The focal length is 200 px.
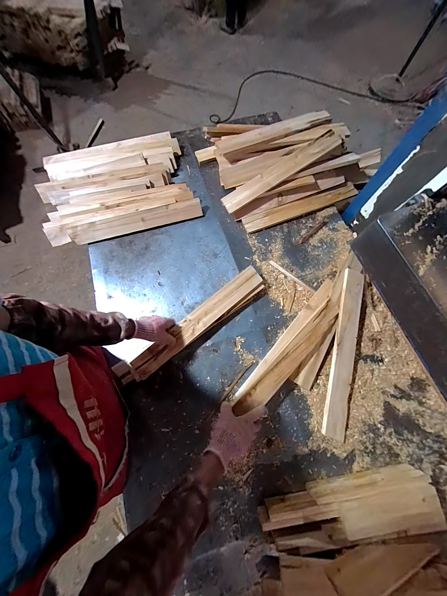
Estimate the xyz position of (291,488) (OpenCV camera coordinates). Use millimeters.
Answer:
(183, 512, 548)

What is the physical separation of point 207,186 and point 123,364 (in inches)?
30.58

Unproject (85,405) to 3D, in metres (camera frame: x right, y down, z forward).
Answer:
(-0.195, 0.152, 0.288)

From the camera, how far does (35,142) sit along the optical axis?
1813 mm

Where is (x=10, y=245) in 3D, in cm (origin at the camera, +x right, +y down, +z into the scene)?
(-156.5, -38.7, 149.7)

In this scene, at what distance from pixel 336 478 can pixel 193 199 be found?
99.2 cm

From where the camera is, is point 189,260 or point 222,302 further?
point 189,260

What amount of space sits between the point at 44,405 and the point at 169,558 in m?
0.284

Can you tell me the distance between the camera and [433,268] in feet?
1.563

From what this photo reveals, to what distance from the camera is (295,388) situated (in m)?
0.629

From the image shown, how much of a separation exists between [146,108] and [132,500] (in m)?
2.766

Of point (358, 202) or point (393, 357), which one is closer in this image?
point (393, 357)

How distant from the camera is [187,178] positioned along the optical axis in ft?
2.892

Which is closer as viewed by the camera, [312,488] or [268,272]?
[312,488]

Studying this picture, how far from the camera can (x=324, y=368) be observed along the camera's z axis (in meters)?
0.654

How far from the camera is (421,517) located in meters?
0.470

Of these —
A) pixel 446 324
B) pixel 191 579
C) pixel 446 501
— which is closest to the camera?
pixel 446 324

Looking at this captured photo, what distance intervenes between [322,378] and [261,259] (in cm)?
45.2

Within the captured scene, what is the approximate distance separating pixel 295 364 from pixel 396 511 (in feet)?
1.225

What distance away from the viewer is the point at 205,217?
2.677ft

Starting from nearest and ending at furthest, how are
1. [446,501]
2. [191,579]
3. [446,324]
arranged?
[446,324] → [191,579] → [446,501]

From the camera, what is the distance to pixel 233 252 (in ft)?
2.548

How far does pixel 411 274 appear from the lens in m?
0.485
